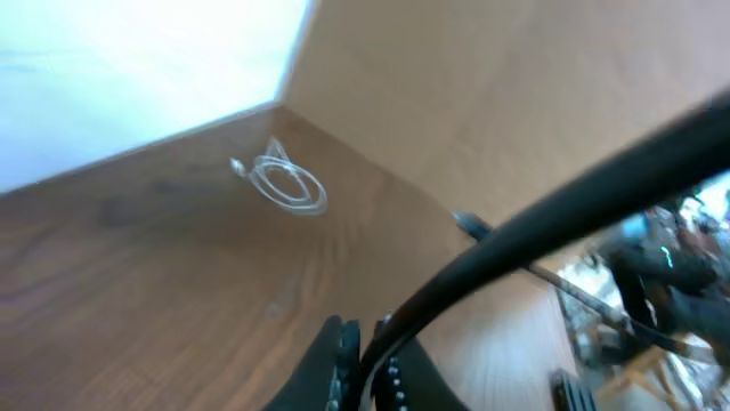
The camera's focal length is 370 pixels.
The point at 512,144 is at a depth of 81 centimetres.
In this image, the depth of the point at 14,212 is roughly 38 centimetres.
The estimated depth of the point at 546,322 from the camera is 73 centimetres.
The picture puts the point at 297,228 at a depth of 58 centimetres.
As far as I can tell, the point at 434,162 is 88 centimetres from the camera.
